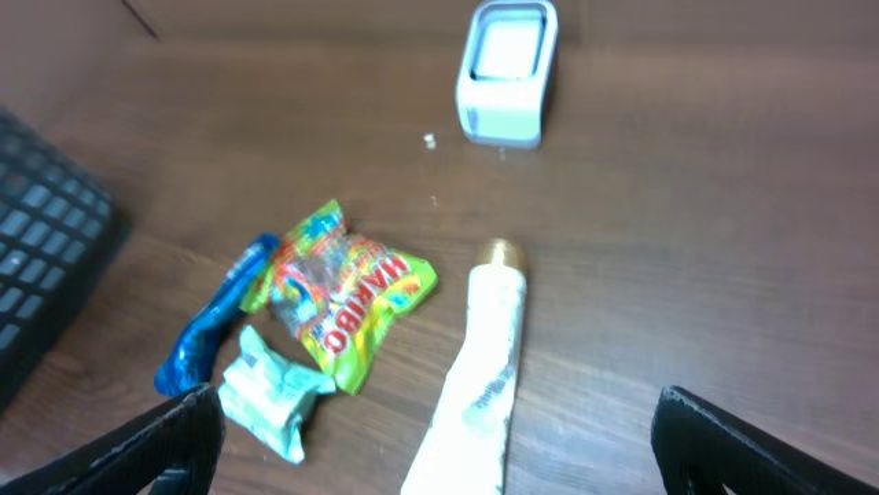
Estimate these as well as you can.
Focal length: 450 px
After a 11 cm push forward along its pointing axis, is the end effector still shy of the blue bar wrapper at column 187, row 366? Reply YES or NO.

YES

If I wanted my jaws lined up with the blue bar wrapper at column 187, row 366, how far would I slide sideways (cm)?

23.8 cm left

